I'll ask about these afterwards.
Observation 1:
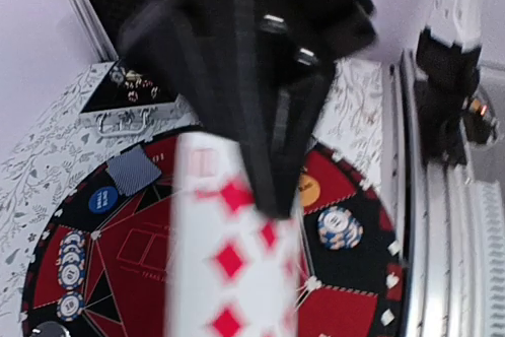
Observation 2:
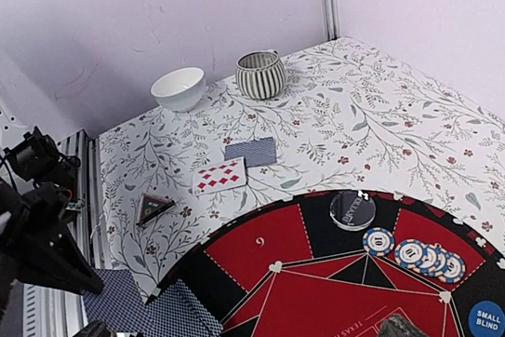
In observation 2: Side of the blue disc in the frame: right.
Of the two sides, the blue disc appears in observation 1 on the left.
